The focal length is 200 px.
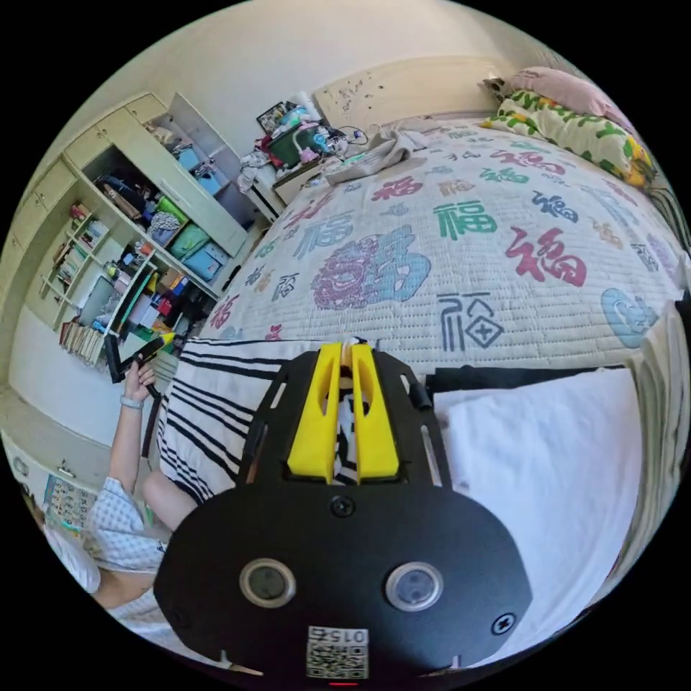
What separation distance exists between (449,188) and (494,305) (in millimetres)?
315

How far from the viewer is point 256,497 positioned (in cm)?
4.4

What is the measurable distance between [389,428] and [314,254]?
423mm

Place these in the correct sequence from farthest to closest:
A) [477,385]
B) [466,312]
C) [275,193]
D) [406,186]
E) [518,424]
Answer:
[275,193] → [406,186] → [466,312] → [477,385] → [518,424]

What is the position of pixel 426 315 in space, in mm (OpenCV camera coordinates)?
(98, -40, 225)

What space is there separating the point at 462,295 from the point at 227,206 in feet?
9.55

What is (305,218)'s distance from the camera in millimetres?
555

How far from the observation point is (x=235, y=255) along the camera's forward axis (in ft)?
6.58

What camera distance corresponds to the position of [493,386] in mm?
128

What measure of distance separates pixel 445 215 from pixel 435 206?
4.4 cm

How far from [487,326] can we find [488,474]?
0.16 meters

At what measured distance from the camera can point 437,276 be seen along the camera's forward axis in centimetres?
23.9

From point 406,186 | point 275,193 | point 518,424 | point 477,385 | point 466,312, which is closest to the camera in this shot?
point 518,424

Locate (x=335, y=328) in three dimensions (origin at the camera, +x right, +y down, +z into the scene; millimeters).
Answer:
(-11, -30, 288)

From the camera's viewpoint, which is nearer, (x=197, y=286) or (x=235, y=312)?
(x=235, y=312)

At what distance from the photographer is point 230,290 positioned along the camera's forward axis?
58.1 cm

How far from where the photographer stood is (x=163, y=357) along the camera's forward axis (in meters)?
1.45

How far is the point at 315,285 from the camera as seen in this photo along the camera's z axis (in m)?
0.35

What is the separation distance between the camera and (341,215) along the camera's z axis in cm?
45.2

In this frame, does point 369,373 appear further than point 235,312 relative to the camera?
No

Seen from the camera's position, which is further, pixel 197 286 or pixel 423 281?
pixel 197 286

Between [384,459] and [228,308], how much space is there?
1.951 feet

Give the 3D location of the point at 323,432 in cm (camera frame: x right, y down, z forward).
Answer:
(-0.7, 3.0, 7.0)
